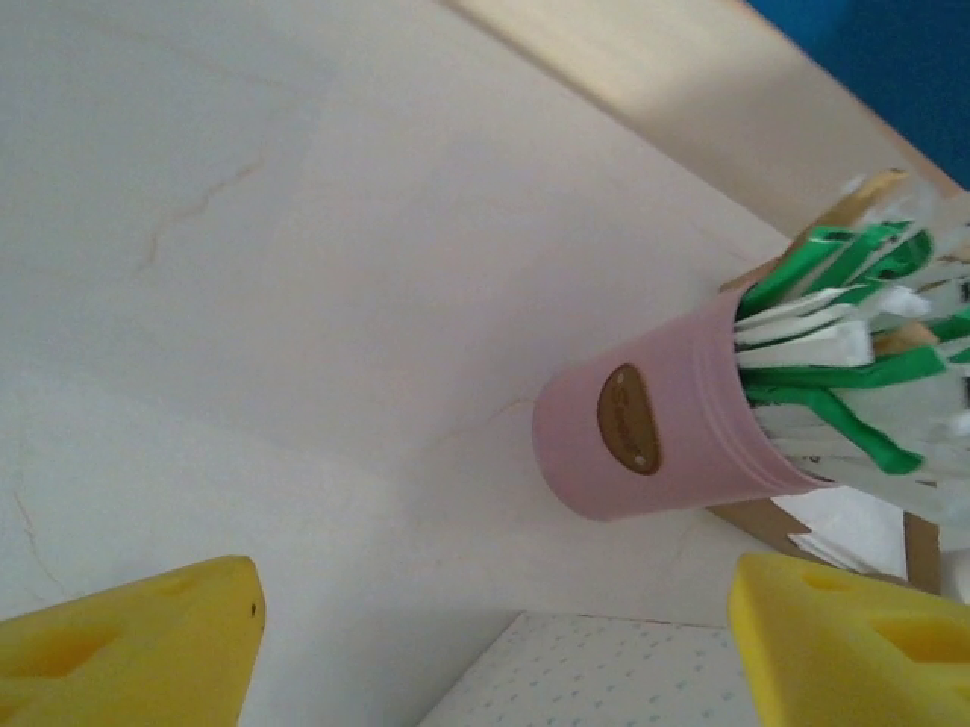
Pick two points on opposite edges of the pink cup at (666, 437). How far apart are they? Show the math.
Actual span ≈ 9.3 cm
Endpoints: (627, 343), (695, 507)
Span in the image = √((695 - 627)² + (507 - 343)²) = 178 px
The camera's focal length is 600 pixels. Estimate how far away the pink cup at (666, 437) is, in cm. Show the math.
Distance = focal length · actual span / span in the image = 600 · 9.3 / 178 = 31.3 cm
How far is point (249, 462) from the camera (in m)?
0.291
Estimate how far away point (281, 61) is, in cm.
37.2
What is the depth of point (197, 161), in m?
0.325
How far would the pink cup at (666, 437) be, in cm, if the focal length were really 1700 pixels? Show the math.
Distance = focal length · actual span / span in the image = 1700 · 9.3 / 178 = 88.8 cm
